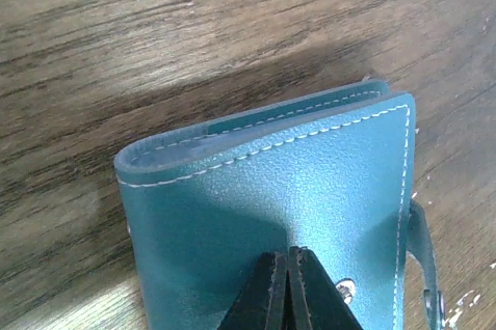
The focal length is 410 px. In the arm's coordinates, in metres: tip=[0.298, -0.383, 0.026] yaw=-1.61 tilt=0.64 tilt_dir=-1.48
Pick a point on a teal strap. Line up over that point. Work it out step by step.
Teal strap: pixel (420, 246)
Where the gripper would land: (246, 235)
Error right in the image ~ 0.048 m
Error up in the image ~ -0.012 m
Image right, in the arm's axes = (cos(yaw), sin(yaw)) = (cos(-1.61), sin(-1.61)) = (-0.039, -0.999)
Image up, in the arm's axes = (-sin(yaw), cos(yaw)) = (0.999, -0.039)
Move = error right * image right + error up * image up = 0.048 * (-0.039, -0.999) + (-0.012) * (0.999, -0.039) = (-0.014, -0.047) m
New position = tip + move = (0.298, -0.383) + (-0.014, -0.047) = (0.284, -0.430) m
Length of the move = sqrt((-0.014)**2 + (-0.047)**2) = 0.049 m
Lined up before the move (within 0.02 m)? 0.049 >= 0.02, so no
